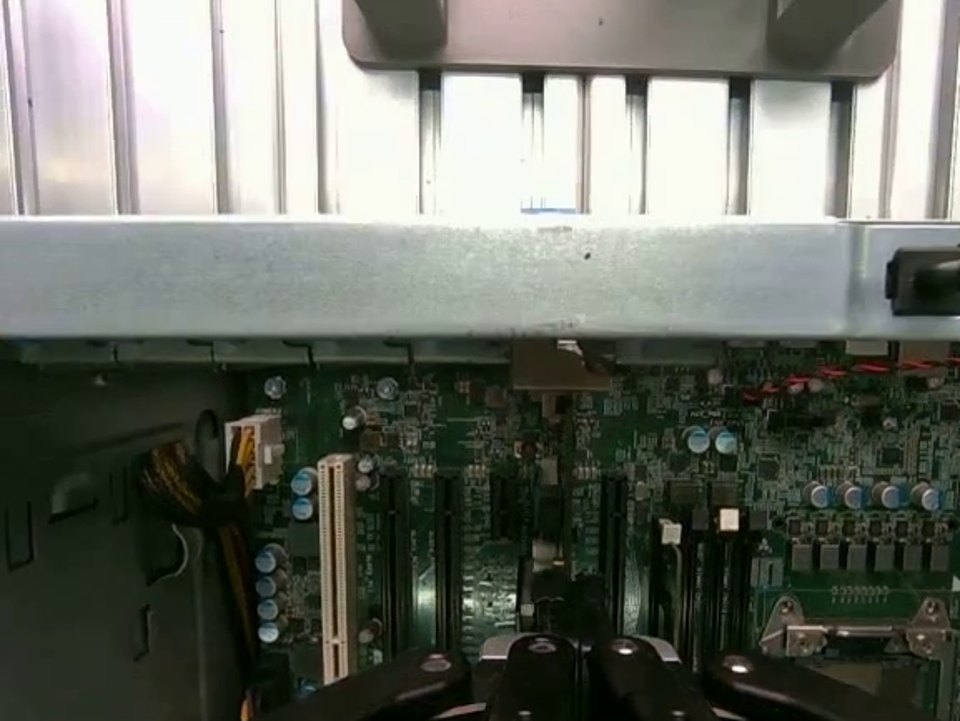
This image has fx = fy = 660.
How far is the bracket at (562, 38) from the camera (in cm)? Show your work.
Actual size ≈ 20.8 cm
Edge pixels: (345, 38), (897, 38)
Size in pixels = 897 − 345 = 552 px
Depth = focal length × actual size ÷ size in pixels = 660 × 20.8 ÷ 552 = 24.9 cm
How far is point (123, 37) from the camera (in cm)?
24.3
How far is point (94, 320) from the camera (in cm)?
9.1
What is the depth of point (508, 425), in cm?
24.2
